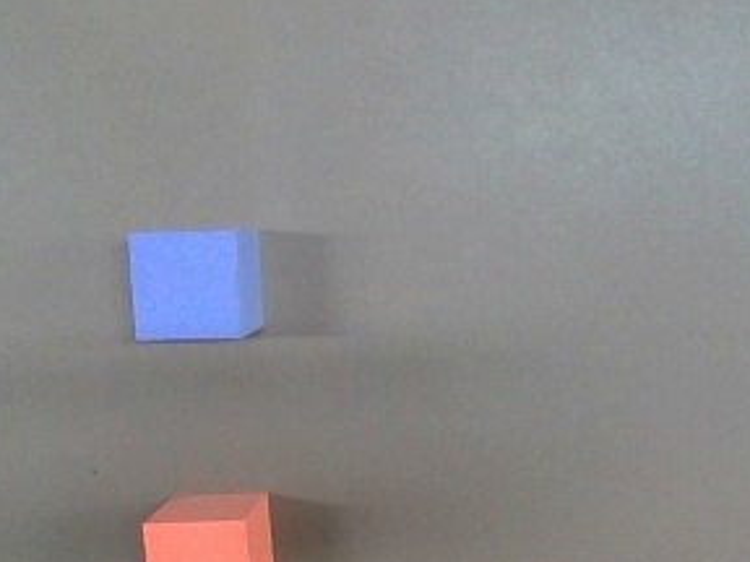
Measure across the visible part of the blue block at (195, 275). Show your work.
Real span ~ 5.9 cm
Edge pixels: (194, 233), (197, 340)
Apparent span = sqrt((197 - 194)**2 + (340 - 233)**2) = 107 px
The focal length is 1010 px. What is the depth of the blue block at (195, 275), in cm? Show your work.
Depth = focal length * real span / apparent span = 1010 * 5.9 / 107 = 55.7 cm
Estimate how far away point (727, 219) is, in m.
0.600
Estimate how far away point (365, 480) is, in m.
0.644
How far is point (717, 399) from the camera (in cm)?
62.3
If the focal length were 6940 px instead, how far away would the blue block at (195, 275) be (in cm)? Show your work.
Depth = focal length * real span / apparent span = 6940 * 5.9 / 107 = 382.7 cm
